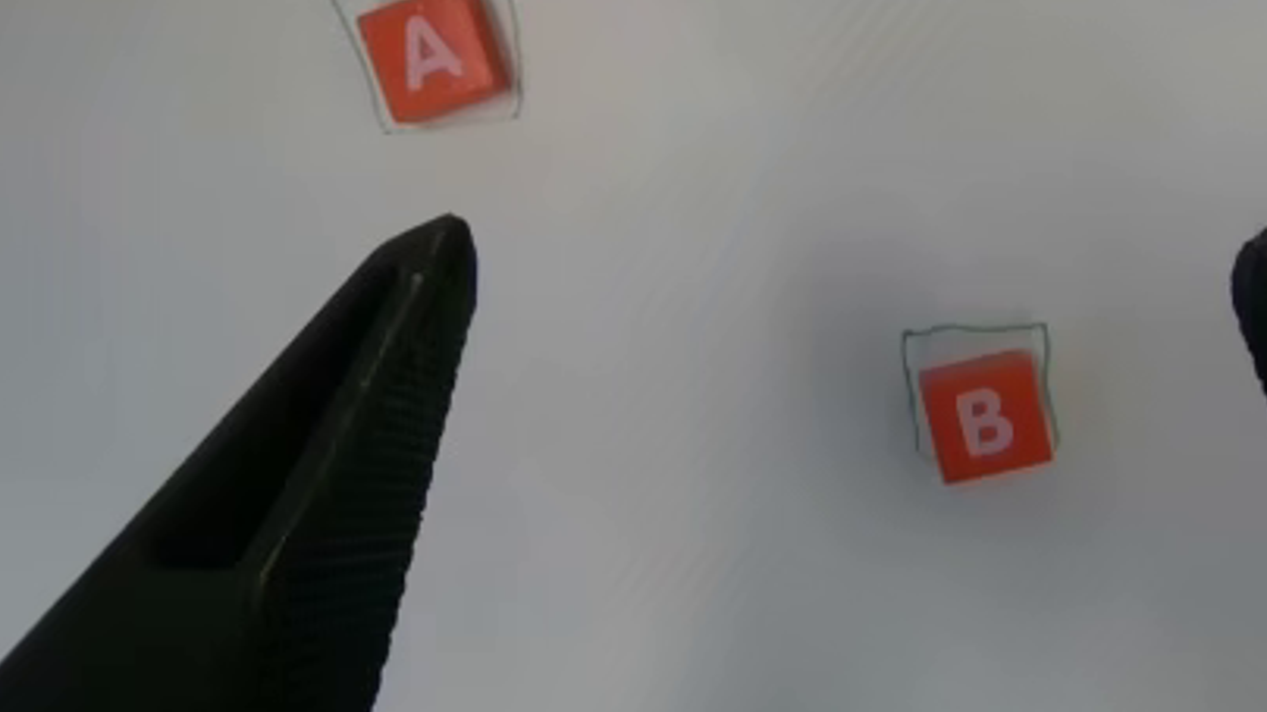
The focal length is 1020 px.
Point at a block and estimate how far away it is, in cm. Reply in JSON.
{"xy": [980, 393], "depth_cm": 26.8}
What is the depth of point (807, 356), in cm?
28.4
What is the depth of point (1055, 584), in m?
0.288
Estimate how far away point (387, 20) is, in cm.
26.4
